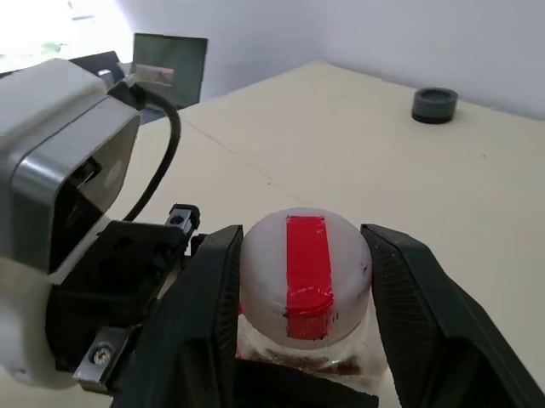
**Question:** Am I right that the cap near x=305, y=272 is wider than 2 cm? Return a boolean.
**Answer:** True

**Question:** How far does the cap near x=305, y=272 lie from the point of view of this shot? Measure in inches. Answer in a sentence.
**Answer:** The depth of the cap near x=305, y=272 is 3.3 in.

